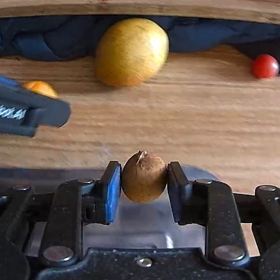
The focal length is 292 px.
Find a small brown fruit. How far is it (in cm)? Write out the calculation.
Location: (143, 174)
Opposite edges: (144, 150), (144, 202)
Apparent size = 202 - 150 = 52 px
Actual size ≈ 2.5 cm
Depth = focal length · actual size / apparent size = 292 · 2.5 / 52 = 14.0 cm
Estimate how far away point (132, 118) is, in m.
0.238
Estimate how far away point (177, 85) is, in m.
0.261
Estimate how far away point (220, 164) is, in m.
0.211
